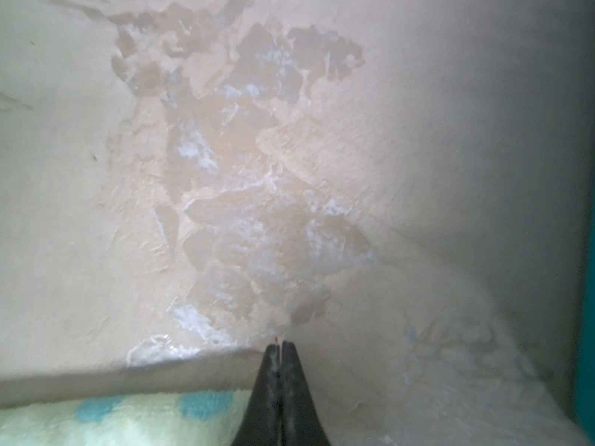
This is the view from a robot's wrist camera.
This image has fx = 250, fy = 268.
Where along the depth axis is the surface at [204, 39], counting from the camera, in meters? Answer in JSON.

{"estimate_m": 0.123}

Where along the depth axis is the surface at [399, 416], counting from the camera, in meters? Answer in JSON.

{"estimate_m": 0.102}

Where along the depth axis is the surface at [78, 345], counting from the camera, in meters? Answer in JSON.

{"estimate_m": 0.107}

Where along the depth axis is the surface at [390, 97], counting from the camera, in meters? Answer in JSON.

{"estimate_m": 0.117}

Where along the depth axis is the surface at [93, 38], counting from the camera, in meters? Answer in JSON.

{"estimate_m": 0.126}

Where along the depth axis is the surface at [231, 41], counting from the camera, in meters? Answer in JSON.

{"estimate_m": 0.123}

